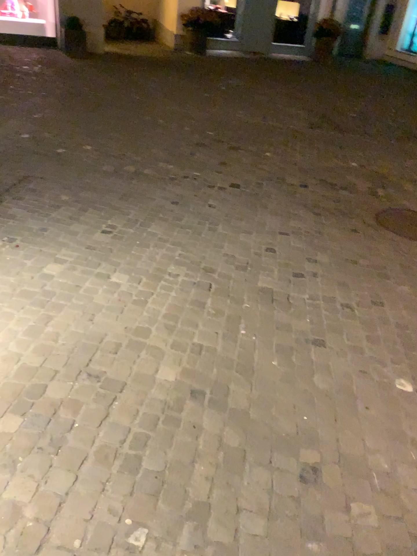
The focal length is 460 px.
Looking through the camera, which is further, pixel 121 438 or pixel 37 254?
pixel 37 254

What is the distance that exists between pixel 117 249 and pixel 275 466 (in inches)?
74.5

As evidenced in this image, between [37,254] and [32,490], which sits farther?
[37,254]

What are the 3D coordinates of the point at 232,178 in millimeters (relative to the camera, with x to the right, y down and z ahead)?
(248, -944, 4609)

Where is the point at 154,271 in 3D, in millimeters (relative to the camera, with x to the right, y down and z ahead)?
(-347, -3, 2975)

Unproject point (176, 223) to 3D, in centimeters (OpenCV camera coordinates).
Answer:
(-25, -39, 366)

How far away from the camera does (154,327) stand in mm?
2447

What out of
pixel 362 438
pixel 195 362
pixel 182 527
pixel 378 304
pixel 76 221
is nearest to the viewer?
pixel 182 527

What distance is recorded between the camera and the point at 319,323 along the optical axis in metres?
2.67

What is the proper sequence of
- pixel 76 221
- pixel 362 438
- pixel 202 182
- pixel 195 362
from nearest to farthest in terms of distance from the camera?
1. pixel 362 438
2. pixel 195 362
3. pixel 76 221
4. pixel 202 182

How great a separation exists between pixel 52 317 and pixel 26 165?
7.97 feet

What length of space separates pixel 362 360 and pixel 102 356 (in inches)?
52.8

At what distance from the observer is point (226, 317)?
2615mm

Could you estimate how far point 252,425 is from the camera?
1945 millimetres

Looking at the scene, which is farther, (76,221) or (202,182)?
(202,182)

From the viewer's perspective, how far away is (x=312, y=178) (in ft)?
16.0

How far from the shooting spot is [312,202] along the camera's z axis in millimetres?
4391

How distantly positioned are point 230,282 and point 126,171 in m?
2.10

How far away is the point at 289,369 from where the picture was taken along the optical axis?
2.30 m

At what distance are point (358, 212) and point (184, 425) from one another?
123 inches

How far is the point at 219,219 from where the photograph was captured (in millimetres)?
3820

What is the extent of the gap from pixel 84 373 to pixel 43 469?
1.67 ft

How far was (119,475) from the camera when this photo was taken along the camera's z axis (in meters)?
1.66
